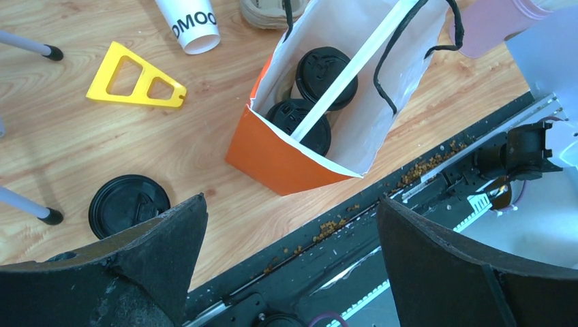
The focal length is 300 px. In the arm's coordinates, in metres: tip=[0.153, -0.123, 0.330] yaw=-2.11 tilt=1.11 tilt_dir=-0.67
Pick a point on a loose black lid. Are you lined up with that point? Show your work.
Loose black lid: at (128, 202)
Where the gripper would land if lowered straight down: (238, 217)
Error right in the image ≈ -0.146 m
Error up in the image ≈ 0.014 m
Image right, in the arm's axes = (cos(yaw), sin(yaw)) = (cos(-2.11), sin(-2.11)) = (-0.513, -0.858)
Image up, in the arm's axes = (-sin(yaw), cos(yaw)) = (0.858, -0.513)
Move = error right × image right + error up × image up = -0.146 × (-0.513, -0.858) + 0.014 × (0.858, -0.513) = (0.087, 0.118) m
Goal = tip + move = (0.153, -0.123) + (0.087, 0.118) = (0.240, -0.005) m
Length of the move = √(0.087² + 0.118²) = 0.147 m
Lined up (within 0.02 m)? 0.147 ≥ 0.02, so no
